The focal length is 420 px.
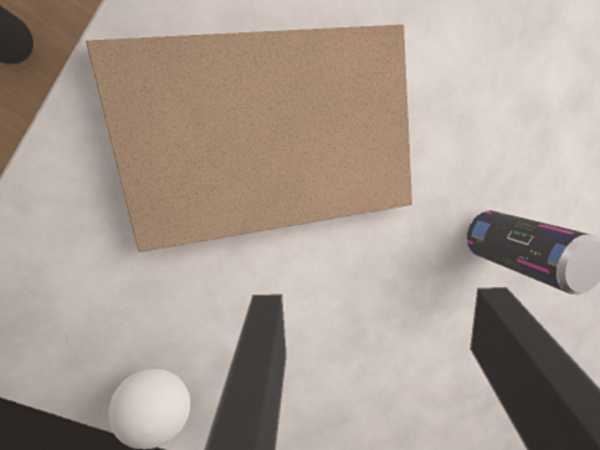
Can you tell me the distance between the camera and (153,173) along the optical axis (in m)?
0.35

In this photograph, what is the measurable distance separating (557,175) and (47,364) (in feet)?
1.82

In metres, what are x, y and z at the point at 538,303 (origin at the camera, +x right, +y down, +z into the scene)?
(0.297, 0.098, 0.503)

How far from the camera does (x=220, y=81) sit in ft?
1.15

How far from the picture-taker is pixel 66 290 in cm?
37.3

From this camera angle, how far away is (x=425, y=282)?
0.46 meters

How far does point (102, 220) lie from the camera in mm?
370

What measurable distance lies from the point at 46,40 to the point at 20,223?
2.207 ft

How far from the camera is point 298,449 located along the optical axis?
46.0 centimetres

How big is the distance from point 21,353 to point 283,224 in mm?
251

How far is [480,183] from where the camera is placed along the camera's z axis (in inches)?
17.71

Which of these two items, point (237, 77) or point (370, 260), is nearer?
point (237, 77)

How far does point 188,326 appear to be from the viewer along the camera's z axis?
40.4cm

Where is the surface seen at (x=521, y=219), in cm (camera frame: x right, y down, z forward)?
(21.7, -0.5, 40.3)

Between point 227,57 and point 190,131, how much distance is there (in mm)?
64
